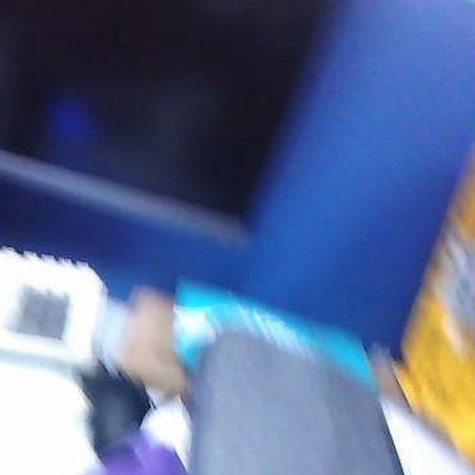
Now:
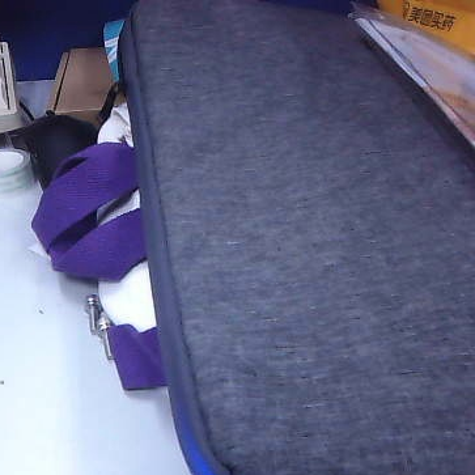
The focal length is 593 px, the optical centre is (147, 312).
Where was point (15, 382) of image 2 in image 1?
out of view
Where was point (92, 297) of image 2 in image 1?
out of view
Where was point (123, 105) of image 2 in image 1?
[182, 409]
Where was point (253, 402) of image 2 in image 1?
out of view
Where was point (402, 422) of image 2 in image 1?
out of view
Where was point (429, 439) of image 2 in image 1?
out of view
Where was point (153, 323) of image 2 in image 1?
out of view
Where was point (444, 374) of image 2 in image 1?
out of view
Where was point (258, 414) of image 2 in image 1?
out of view
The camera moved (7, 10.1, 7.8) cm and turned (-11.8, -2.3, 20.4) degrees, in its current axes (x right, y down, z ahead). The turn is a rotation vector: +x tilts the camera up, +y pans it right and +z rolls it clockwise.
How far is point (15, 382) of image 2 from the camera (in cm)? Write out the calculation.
Match in image 1: out of view, so can't triangulate
Depth by eye ≈ 29.6 cm
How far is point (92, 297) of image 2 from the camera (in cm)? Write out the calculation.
Match in image 1: out of view, so can't triangulate
Depth by eye ≈ 33.5 cm
